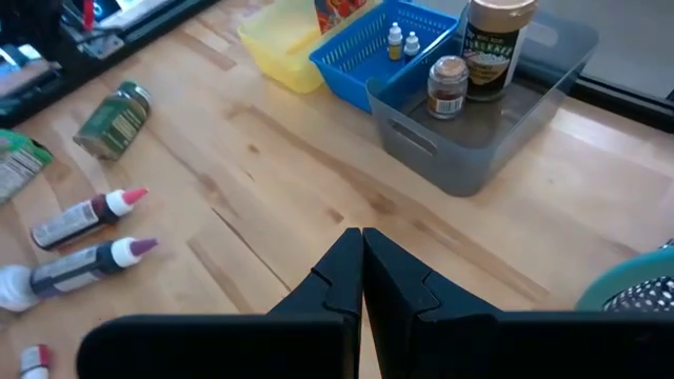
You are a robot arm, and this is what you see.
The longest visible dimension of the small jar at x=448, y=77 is 0.065 metres.
